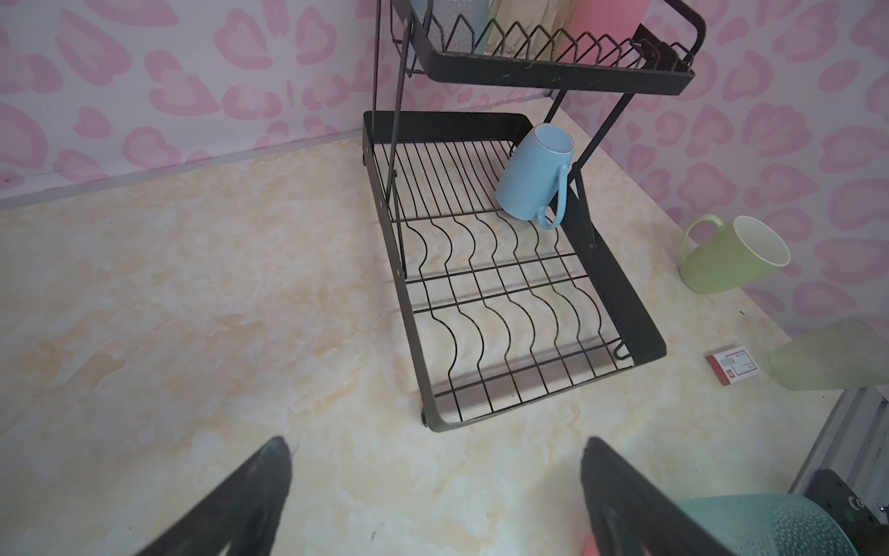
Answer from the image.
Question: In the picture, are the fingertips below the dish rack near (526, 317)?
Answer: yes

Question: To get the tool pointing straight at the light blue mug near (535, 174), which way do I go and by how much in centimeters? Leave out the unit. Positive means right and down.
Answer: [+13.5, -1.5]

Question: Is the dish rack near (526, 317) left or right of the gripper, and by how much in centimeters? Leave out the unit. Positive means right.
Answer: +11.7

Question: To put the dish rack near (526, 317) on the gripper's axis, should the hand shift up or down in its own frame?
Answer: down

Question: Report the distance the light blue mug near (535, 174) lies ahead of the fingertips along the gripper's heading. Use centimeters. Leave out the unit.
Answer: 36.5

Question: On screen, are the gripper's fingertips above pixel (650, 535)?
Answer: yes

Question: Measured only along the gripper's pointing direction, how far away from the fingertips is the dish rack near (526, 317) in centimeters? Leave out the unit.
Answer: 26.9

